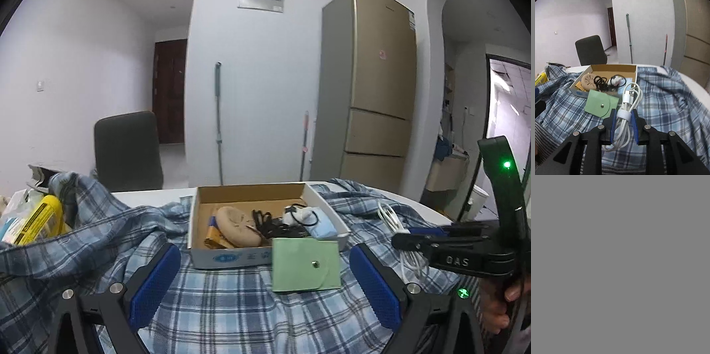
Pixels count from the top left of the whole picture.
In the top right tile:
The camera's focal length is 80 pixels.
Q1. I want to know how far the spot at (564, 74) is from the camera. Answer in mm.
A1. 354 mm.

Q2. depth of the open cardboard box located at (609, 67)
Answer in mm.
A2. 389 mm.

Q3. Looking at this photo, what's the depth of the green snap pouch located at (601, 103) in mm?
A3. 222 mm.

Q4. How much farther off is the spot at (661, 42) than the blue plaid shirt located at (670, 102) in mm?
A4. 818 mm.

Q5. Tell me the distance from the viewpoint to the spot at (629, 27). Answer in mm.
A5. 1047 mm.

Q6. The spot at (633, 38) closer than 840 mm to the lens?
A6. No.

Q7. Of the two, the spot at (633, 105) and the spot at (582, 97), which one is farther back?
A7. The spot at (582, 97).

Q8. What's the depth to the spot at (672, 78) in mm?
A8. 269 mm.

